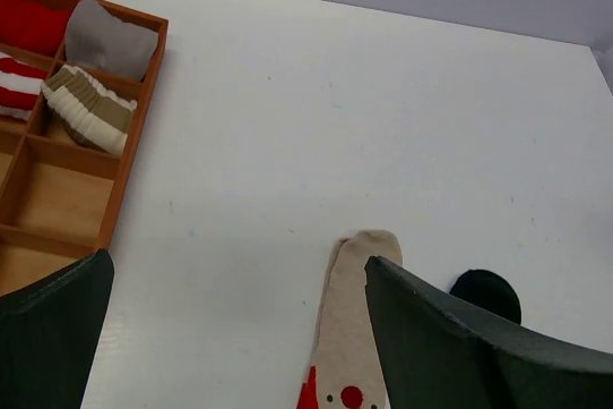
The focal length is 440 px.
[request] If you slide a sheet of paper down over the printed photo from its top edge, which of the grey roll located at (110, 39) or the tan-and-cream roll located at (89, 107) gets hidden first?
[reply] the grey roll
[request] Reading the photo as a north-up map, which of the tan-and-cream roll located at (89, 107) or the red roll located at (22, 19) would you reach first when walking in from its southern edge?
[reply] the tan-and-cream roll
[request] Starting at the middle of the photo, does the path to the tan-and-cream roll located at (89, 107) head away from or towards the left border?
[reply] towards
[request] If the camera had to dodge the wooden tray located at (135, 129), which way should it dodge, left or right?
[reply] right
